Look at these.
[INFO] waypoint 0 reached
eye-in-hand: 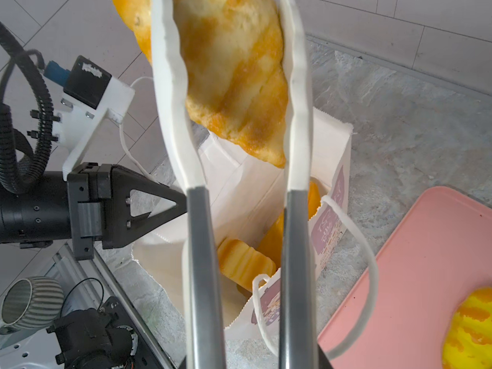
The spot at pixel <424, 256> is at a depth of 38.9 centimeters.
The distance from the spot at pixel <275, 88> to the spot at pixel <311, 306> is 8.6 centimeters.
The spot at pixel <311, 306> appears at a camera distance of 6.4 centimeters.
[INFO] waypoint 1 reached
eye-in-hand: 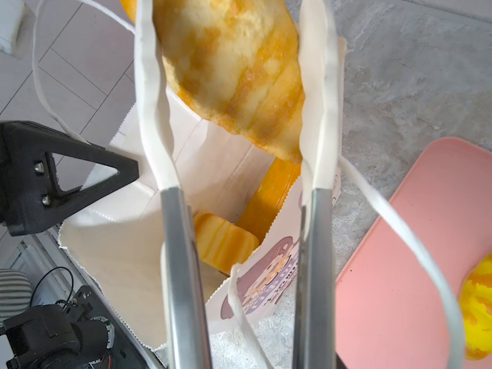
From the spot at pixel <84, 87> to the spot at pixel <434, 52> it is 64.2 centimeters.
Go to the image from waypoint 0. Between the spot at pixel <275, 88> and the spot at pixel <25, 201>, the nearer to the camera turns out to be the spot at pixel <275, 88>.
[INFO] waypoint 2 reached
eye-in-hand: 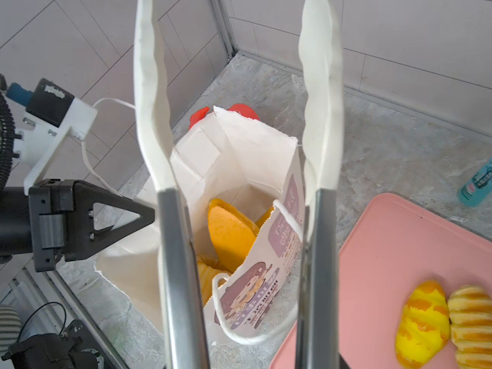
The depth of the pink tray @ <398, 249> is 42.8 centimeters.
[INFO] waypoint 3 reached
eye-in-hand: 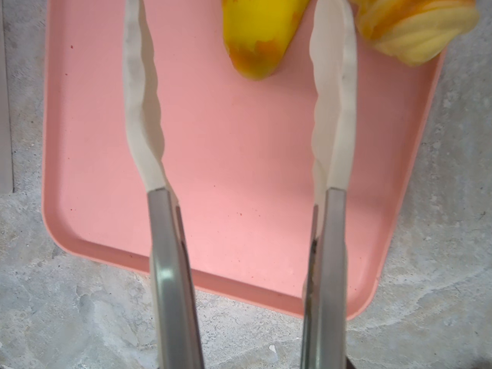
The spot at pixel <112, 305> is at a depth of 22.9 centimeters.
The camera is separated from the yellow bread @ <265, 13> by 15.6 centimeters.
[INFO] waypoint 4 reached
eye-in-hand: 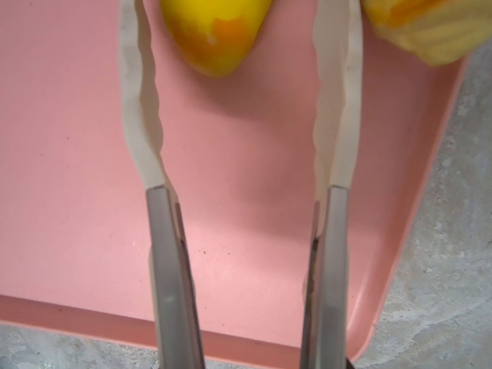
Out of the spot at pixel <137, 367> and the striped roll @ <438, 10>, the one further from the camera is the spot at pixel <137, 367>.
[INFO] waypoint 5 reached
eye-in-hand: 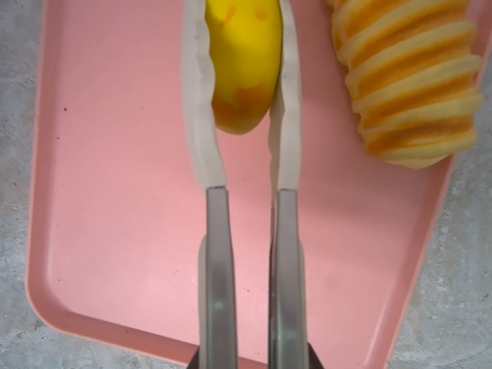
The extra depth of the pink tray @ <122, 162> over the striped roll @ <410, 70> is 6.3 centimeters.
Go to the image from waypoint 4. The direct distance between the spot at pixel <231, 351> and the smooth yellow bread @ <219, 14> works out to 16.5 centimeters.
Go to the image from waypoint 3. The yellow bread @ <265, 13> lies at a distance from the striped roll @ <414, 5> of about 7.5 centimeters.
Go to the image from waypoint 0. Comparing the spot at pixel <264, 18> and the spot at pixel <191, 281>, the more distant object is the spot at pixel <264, 18>.
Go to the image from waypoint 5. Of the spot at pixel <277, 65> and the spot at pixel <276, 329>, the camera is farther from the spot at pixel <277, 65>.
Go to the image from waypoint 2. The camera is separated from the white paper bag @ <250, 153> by 35.2 centimeters.
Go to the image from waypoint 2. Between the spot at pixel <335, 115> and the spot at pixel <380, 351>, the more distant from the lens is the spot at pixel <380, 351>.
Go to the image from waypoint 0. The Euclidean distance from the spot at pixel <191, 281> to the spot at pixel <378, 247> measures 43.3 centimeters.
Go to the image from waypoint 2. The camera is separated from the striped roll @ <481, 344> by 30.5 centimeters.
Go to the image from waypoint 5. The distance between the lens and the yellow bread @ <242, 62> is 9.9 centimeters.
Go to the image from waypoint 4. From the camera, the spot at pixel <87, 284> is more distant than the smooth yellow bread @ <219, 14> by 5.5 centimeters.
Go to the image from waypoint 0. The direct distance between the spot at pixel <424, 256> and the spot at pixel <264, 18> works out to 42.7 centimeters.
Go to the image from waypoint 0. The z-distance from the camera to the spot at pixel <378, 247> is 42.0 centimeters.
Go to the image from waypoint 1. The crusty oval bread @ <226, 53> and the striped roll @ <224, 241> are 19.8 centimeters apart.
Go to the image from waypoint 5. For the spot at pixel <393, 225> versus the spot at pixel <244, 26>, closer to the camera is the spot at pixel <244, 26>.
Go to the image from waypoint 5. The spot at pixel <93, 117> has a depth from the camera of 19.0 centimeters.
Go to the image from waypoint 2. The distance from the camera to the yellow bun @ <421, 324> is 34.1 centimeters.
